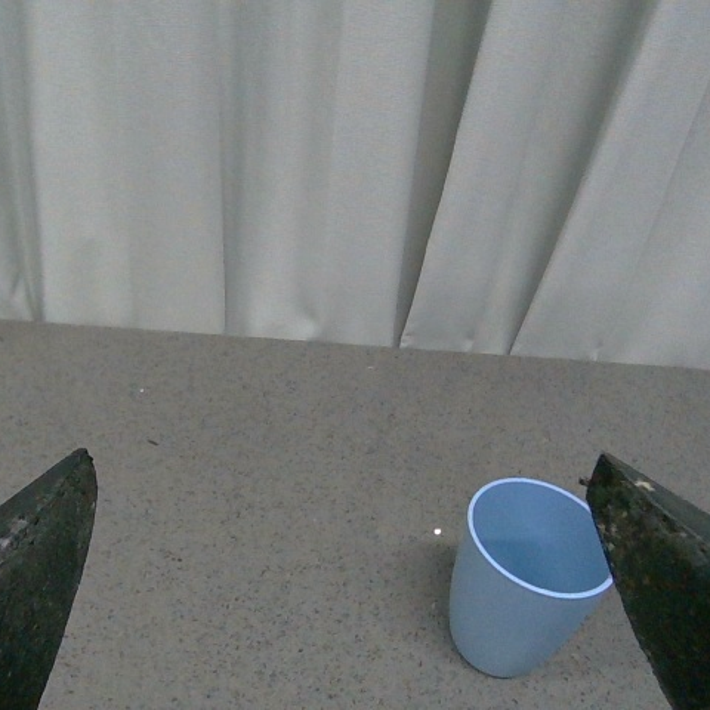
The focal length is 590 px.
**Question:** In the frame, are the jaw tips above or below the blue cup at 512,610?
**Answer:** above

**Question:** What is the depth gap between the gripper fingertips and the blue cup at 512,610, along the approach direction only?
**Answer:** around 0.122 meters

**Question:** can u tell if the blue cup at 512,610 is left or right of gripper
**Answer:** right

